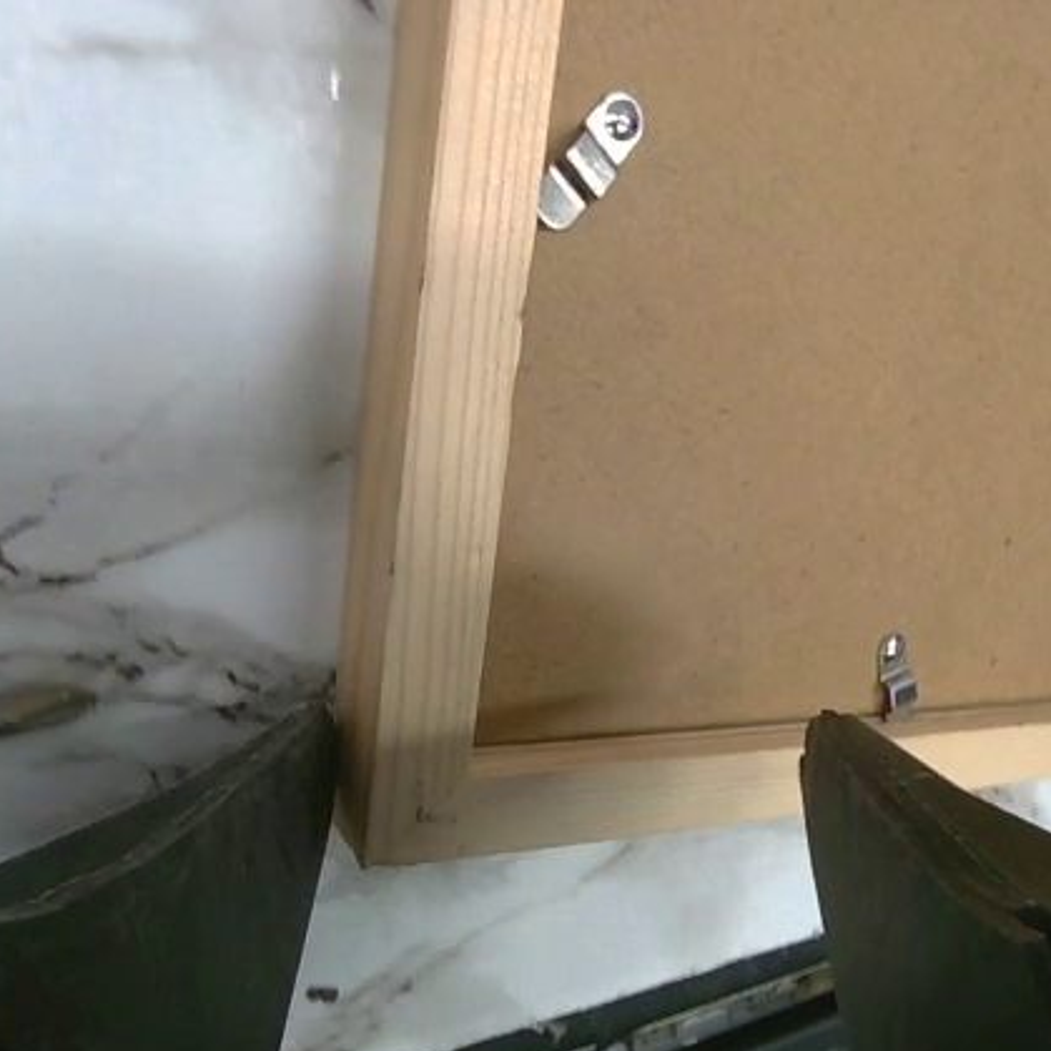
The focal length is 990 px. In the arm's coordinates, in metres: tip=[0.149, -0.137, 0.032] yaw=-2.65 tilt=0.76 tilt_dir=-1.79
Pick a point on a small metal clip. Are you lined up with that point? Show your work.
Small metal clip: pixel (580, 176)
Going straight down, the gripper lands at: (527, 697)
Gap right in the image ≈ 0.011 m
Gap up in the image ≈ 0.080 m
Image right, in the arm's axes = (cos(yaw), sin(yaw)) = (cos(-2.65), sin(-2.65)) = (-0.882, -0.472)
Image up, in the arm's axes = (-sin(yaw), cos(yaw)) = (0.472, -0.882)
Move = gap right × image right + gap up × image up = 0.011 × (-0.882, -0.472) + 0.080 × (0.472, -0.882) = (0.028, -0.076) m
Goal = tip + move = (0.149, -0.137) + (0.028, -0.076) = (0.177, -0.213) m
Length of the move = √(0.028² + (-0.076)²) = 0.081 m
Lined up (within 0.02 m)? 0.081 ≥ 0.02, so no
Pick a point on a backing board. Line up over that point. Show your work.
Backing board: pixel (982, 332)
Going straight down, the gripper lands at: (527, 697)
Gap right in the image ≈ 0.104 m
Gap up in the image ≈ 0.056 m
Image right, in the arm's axes = (cos(yaw), sin(yaw)) = (cos(-2.65), sin(-2.65)) = (-0.882, -0.472)
Image up, in the arm's axes = (-sin(yaw), cos(yaw)) = (0.472, -0.882)
Move = gap right × image right + gap up × image up = 0.104 × (-0.882, -0.472) + 0.056 × (0.472, -0.882) = (-0.065, -0.098) m
Goal = tip + move = (0.149, -0.137) + (-0.065, -0.098) = (0.084, -0.235) m
Length of the move = √((-0.065)² + (-0.098)²) = 0.118 m
Already lined up (within 0.02 m)? 0.118 ≥ 0.02, so no
